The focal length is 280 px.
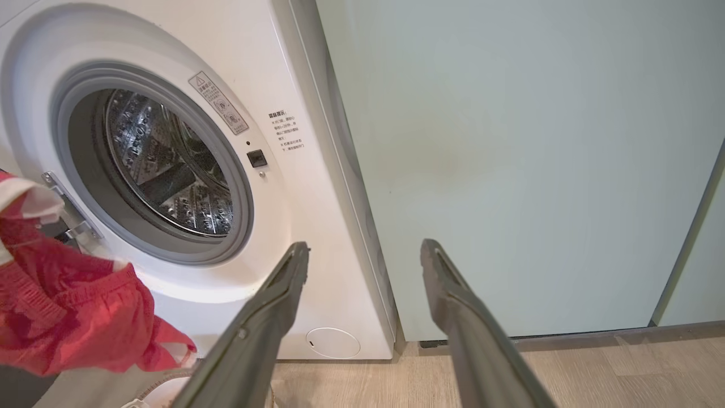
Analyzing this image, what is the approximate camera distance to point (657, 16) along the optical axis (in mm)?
241

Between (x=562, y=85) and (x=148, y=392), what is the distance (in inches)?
31.43

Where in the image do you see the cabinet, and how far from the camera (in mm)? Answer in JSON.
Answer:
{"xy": [509, 169], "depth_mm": 332}

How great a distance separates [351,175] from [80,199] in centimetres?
49.6

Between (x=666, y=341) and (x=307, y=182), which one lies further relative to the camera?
(x=666, y=341)

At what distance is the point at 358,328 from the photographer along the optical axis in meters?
0.522

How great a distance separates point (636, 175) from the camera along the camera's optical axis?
31.9cm

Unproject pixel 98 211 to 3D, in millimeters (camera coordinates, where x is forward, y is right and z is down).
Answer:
(476, -470, 14)

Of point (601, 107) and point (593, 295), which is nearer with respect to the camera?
point (601, 107)

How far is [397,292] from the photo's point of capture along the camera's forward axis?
46.0 centimetres

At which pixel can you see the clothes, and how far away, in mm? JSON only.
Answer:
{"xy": [63, 306], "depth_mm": 243}

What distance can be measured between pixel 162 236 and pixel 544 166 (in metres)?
0.645

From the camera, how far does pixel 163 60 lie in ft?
1.058

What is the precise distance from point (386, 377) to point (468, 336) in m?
0.594

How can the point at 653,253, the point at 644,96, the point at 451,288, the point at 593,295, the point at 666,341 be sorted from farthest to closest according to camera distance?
the point at 666,341 → the point at 593,295 → the point at 653,253 → the point at 644,96 → the point at 451,288

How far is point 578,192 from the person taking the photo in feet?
1.107

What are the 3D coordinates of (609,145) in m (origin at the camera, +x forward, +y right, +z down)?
(0.305, 0.281, -0.065)

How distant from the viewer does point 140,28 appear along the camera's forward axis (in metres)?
0.300

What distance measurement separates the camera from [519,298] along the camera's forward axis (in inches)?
17.30
